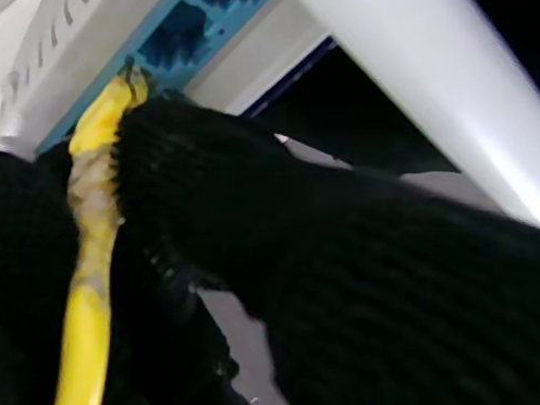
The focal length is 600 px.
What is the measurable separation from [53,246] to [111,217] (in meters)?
0.013

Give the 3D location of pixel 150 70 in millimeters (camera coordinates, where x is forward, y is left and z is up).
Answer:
(114, 23, 26)

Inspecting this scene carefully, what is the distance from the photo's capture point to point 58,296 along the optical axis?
0.087m

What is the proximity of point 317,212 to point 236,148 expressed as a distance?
0.019 metres

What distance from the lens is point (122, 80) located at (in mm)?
114

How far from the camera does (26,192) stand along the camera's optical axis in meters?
0.088

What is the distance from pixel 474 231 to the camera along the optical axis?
0.067 metres

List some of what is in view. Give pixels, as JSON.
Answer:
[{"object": "yellow Ethernet cable", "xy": [90, 223]}]

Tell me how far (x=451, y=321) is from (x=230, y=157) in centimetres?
3.7

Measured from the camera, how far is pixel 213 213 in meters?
0.082

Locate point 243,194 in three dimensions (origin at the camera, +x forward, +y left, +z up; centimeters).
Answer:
(8.1, 0.4, 0.1)

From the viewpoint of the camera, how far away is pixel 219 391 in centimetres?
12.1

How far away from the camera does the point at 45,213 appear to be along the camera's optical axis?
88 millimetres

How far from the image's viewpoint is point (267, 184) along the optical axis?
80 millimetres
